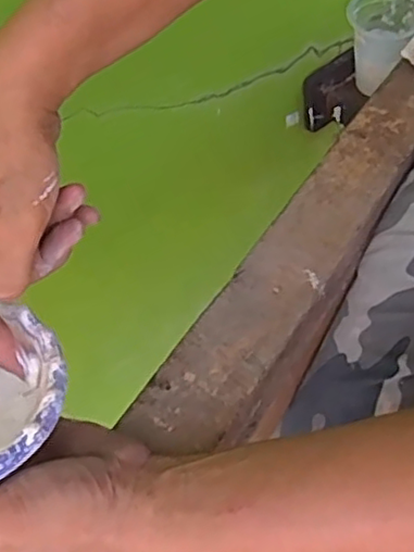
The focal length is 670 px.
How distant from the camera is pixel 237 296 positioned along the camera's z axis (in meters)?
0.446

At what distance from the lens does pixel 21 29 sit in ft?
1.035

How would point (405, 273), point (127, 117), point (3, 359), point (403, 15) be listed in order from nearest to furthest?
point (3, 359), point (405, 273), point (127, 117), point (403, 15)

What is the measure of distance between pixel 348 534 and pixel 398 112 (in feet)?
1.149

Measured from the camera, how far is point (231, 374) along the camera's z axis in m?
0.416

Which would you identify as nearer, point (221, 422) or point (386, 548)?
point (386, 548)

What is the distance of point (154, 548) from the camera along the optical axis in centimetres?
32.3

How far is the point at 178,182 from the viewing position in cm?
65.9

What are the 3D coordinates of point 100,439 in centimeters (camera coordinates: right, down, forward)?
(-5.5, 8.4, 36.9)

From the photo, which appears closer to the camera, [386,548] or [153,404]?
[386,548]

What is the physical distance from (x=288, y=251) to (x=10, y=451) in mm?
227

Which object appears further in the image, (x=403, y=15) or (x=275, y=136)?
(x=275, y=136)

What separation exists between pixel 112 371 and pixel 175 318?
0.099 m

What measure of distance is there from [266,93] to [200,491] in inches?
16.60

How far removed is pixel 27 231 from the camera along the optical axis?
1.032ft

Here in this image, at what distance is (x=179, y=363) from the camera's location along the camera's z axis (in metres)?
0.422

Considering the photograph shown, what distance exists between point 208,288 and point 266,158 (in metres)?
0.209

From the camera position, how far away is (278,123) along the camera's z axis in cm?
69.0

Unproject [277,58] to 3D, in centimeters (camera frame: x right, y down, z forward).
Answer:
(6.6, -20.4, 61.0)

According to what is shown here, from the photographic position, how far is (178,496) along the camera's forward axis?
1.087 ft

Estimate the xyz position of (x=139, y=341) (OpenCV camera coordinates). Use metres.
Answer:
(-0.080, 0.078, 0.841)

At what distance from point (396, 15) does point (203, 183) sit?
0.253 m

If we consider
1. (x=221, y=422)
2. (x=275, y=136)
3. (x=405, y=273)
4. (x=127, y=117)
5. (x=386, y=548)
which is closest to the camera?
(x=386, y=548)
